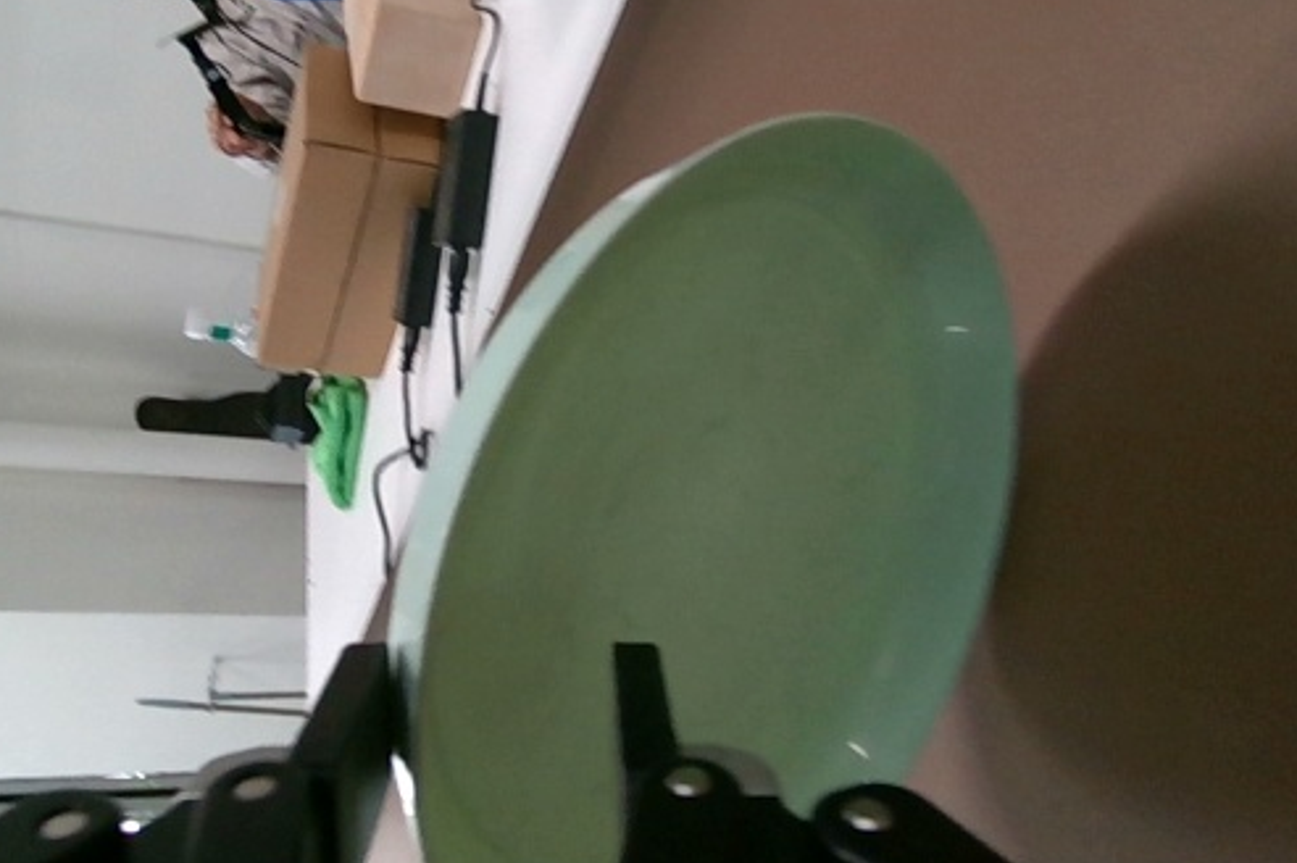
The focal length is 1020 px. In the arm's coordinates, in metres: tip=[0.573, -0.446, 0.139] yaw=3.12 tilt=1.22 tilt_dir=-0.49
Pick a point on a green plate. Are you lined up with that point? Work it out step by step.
Green plate: pixel (727, 438)
Where the gripper would land if it went straight down: (1151, 682)
Gap right in the image ~ -0.010 m
Gap up in the image ~ 0.049 m
Image right, in the arm's axes = (cos(yaw), sin(yaw)) = (cos(3.12), sin(3.12)) = (-1.000, 0.022)
Image up, in the arm's axes = (-sin(yaw), cos(yaw)) = (-0.022, -1.000)
Move = gap right * image right + gap up * image up = -0.010 * (-1.000, 0.022) + 0.049 * (-0.022, -1.000) = (0.009, -0.049) m
New position = tip + move = (0.573, -0.446) + (0.009, -0.049) = (0.582, -0.495) m
Length of the move = sqrt(0.009**2 + (-0.049)**2) = 0.050 m
Lined up (within 0.02 m)? 0.050 >= 0.02, so no
